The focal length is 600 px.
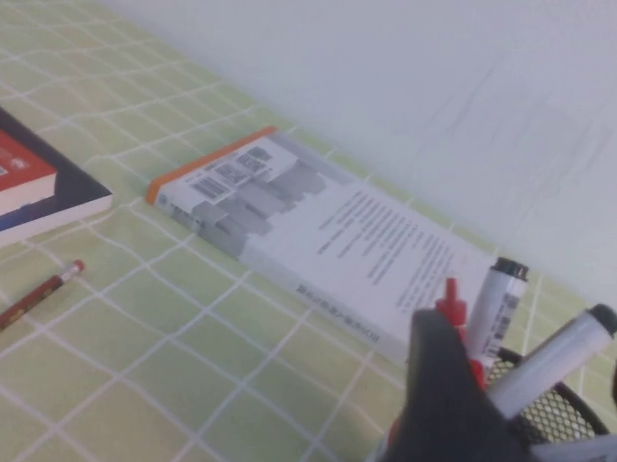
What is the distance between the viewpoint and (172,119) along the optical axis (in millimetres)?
543

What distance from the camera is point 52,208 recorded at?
1.179 feet

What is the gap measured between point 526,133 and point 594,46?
9.0cm

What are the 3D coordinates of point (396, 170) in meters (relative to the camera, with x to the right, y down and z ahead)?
(0.090, -0.063, 0.625)

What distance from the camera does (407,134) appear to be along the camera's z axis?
0.610 metres

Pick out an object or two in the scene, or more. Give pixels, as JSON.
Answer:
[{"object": "slanted white marker", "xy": [551, 362]}]

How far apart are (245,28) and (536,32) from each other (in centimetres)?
28.9

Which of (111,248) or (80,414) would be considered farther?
(111,248)

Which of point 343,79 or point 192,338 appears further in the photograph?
point 343,79

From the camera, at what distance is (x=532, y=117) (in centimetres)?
56.1

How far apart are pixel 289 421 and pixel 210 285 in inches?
4.14

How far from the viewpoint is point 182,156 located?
496 millimetres

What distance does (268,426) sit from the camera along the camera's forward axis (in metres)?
0.306

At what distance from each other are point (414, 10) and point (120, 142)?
295 mm

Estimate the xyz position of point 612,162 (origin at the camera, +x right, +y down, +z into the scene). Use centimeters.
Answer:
(27.1, -6.1, 54.8)

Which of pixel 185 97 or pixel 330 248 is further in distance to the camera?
pixel 185 97

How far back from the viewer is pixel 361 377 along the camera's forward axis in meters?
0.363

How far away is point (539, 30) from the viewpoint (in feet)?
1.758
